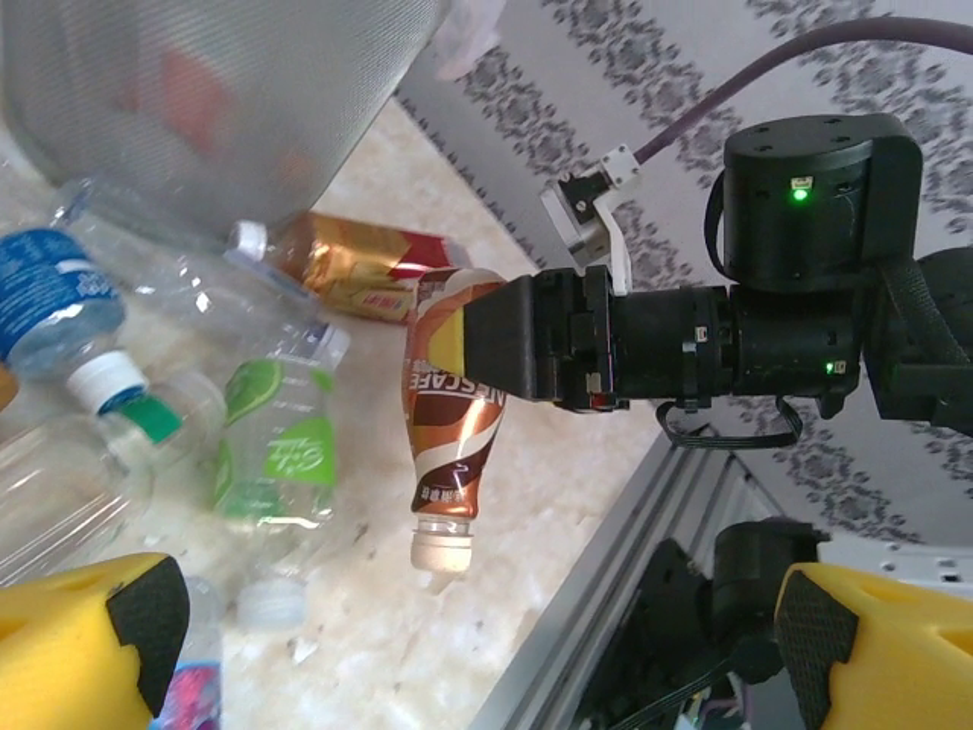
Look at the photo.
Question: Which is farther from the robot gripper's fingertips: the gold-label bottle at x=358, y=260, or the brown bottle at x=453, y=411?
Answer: the gold-label bottle

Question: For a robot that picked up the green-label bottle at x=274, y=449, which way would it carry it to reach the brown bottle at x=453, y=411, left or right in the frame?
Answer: right

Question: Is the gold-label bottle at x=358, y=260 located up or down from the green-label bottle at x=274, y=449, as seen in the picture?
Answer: up

